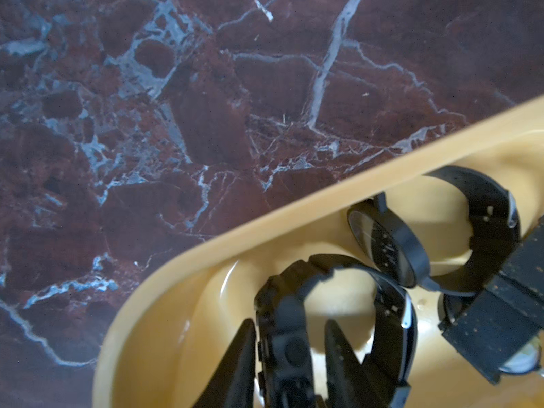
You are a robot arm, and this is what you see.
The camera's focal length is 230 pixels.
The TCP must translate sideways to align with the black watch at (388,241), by 38 millimeters right.
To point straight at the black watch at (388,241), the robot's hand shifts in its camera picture up.
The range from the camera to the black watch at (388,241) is 91 millimeters.
